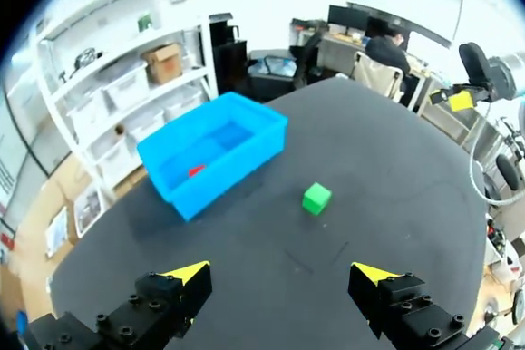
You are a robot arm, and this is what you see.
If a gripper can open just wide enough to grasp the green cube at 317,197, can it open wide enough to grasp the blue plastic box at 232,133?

no

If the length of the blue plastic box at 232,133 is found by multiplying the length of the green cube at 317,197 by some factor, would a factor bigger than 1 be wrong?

no

